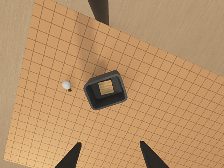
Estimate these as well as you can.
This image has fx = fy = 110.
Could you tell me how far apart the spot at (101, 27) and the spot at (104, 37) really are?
3.5 centimetres
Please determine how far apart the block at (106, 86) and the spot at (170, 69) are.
26.6 centimetres
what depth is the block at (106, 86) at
40.9 centimetres
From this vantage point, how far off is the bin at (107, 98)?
44.5 centimetres
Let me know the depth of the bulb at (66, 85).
42.8 centimetres
